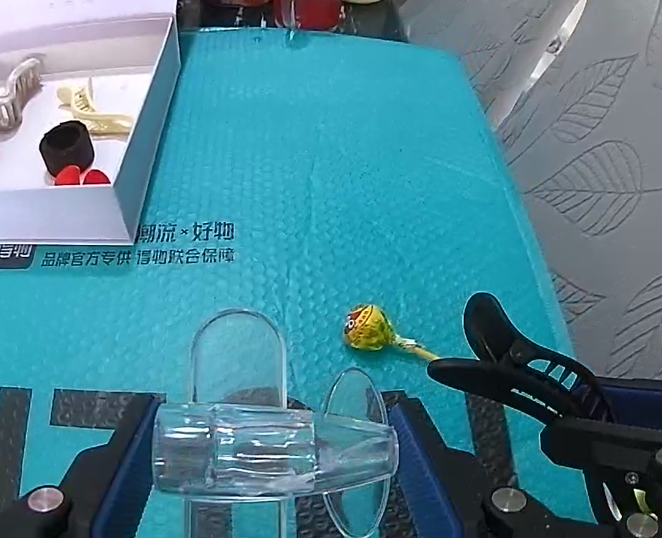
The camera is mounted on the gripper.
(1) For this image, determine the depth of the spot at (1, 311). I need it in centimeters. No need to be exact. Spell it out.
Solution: twenty-seven centimetres
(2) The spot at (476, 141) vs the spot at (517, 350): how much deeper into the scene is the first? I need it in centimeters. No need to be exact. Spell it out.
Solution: twenty-five centimetres
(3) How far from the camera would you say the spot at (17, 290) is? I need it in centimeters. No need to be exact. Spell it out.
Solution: twenty-eight centimetres
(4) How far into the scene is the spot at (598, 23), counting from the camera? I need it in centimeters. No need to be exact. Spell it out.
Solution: forty-one centimetres
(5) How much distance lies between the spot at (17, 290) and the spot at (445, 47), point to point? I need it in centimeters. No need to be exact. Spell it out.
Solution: seventy-five centimetres
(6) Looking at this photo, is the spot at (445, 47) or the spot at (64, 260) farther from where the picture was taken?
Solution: the spot at (445, 47)
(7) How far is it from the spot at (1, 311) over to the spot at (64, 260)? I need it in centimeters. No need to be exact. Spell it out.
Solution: six centimetres
